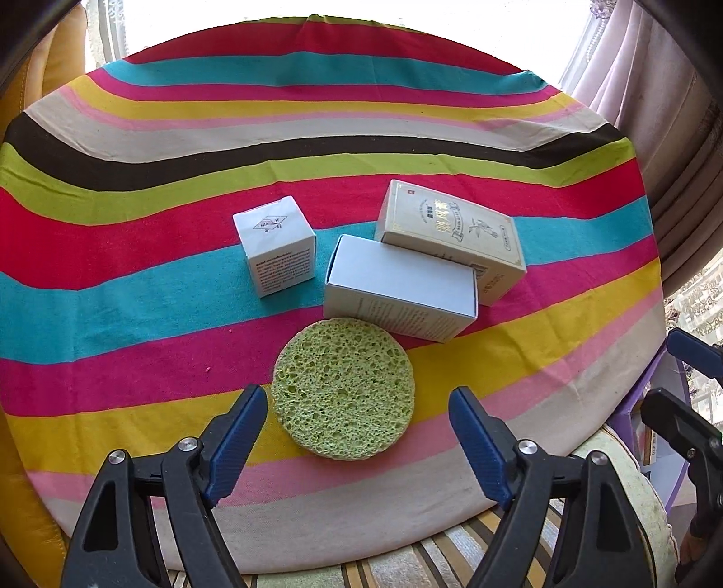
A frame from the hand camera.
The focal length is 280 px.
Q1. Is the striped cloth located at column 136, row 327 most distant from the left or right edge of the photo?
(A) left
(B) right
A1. (B) right

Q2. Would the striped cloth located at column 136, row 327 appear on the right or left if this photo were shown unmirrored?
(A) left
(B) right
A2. (A) left

